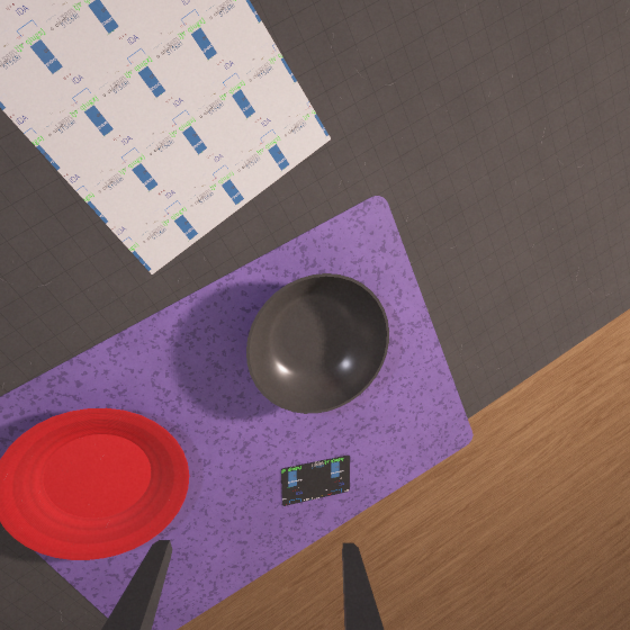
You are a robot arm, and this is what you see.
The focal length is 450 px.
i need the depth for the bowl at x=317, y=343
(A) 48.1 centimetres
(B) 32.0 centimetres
A

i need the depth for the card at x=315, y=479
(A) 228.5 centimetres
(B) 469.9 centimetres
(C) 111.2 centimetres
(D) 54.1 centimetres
D

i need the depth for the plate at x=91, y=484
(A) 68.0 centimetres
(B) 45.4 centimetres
B

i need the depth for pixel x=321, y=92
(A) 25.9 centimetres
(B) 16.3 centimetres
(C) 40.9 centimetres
C

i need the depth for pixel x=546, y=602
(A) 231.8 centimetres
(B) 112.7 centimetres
A

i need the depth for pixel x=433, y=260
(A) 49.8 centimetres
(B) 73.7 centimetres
A

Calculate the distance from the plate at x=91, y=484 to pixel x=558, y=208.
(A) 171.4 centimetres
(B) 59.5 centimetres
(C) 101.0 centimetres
B

